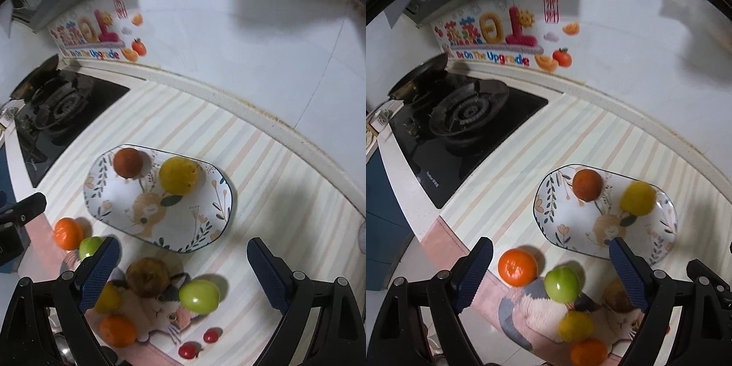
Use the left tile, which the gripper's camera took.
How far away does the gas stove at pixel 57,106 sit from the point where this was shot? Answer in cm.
That's 43.1 centimetres.
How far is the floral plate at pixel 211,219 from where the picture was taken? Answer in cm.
It's about 27.7 centimetres away.
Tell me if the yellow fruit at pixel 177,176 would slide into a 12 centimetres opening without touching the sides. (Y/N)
Y.
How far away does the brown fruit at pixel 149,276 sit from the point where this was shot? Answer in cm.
It's about 21.5 centimetres away.
